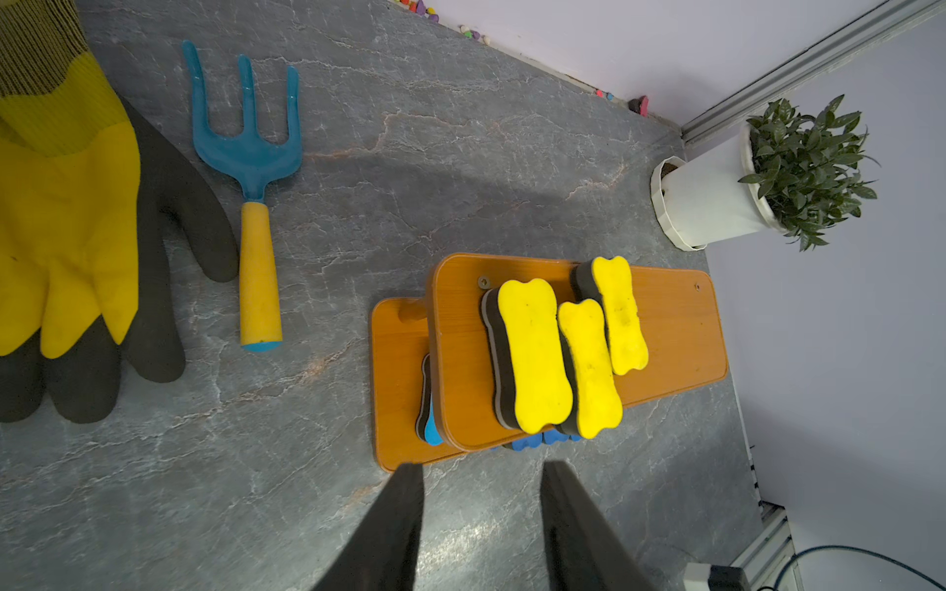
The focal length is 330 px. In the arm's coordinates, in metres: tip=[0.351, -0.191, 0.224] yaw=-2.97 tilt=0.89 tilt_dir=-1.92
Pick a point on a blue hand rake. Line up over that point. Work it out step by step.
Blue hand rake: pixel (252, 170)
Where the gripper would land: (341, 423)
Offset right in the image: about -0.087 m
Offset up in the image: about 0.174 m
Image right, in the arm's axes = (cos(yaw), sin(yaw)) = (cos(-2.97), sin(-2.97)) = (-0.985, -0.171)
Image up, in the arm's axes = (-sin(yaw), cos(yaw)) = (0.171, -0.985)
Move = offset right * image right + offset up * image up = -0.087 * (-0.985, -0.171) + 0.174 * (0.171, -0.985) = (0.115, -0.157) m
Goal = tip + move = (0.351, -0.191) + (0.115, -0.157) = (0.466, -0.348) m
Distance to move = sqrt(0.115^2 + (-0.157)^2) = 0.195 m
Lined up to begin with (within 0.02 m)? 0.195 >= 0.02, so no
